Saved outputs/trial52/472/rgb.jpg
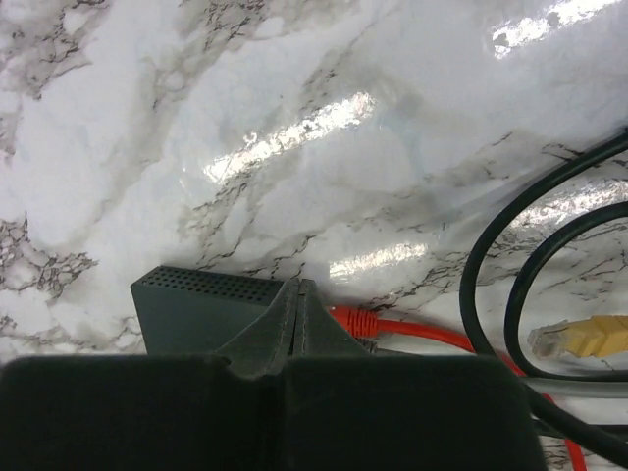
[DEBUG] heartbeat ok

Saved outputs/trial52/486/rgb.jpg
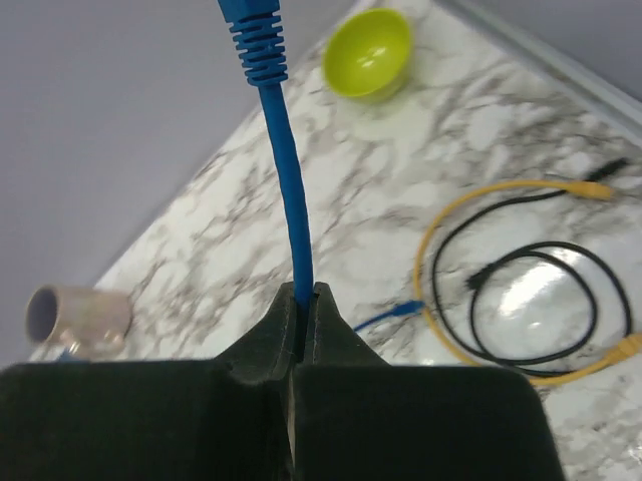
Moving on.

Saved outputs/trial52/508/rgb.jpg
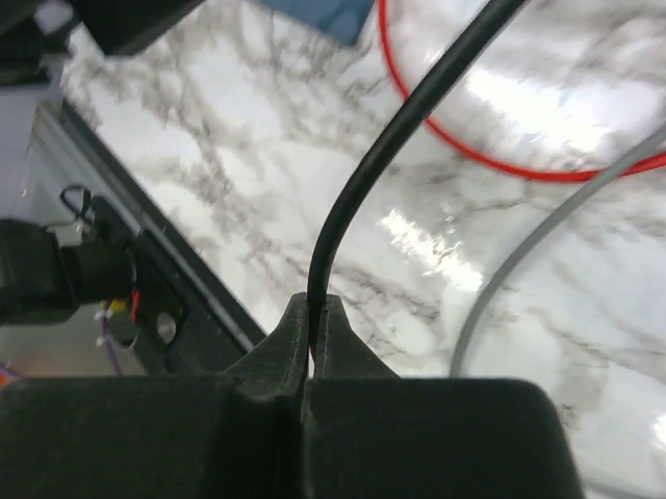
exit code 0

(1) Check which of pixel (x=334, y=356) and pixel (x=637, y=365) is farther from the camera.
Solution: Pixel (x=637, y=365)
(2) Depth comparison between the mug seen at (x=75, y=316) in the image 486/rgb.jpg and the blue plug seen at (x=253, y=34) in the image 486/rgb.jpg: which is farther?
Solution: The mug
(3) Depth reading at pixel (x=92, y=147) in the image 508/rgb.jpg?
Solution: Approx. 18.8 inches
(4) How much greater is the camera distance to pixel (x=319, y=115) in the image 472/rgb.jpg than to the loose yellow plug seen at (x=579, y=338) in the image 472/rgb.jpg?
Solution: Approx. 1.4 inches
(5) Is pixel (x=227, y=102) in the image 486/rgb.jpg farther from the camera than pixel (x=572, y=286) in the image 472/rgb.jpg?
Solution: Yep
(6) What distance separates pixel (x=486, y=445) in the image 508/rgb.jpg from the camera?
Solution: Approx. 1.2 inches
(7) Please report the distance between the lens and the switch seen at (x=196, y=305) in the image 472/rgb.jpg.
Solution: Approx. 7.8 inches
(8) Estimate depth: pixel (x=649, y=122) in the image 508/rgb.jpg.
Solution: Approx. 7.4 inches
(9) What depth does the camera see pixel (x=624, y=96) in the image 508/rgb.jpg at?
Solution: Approx. 7.5 inches
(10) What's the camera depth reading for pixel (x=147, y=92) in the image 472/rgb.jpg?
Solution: Approx. 7.5 inches
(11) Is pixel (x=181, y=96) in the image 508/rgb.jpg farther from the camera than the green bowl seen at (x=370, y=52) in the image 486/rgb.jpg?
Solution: Nope
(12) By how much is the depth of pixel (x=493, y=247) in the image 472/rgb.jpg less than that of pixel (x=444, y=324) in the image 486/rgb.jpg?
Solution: 9.2 inches
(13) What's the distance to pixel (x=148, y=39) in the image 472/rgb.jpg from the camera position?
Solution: Approx. 7.0 inches
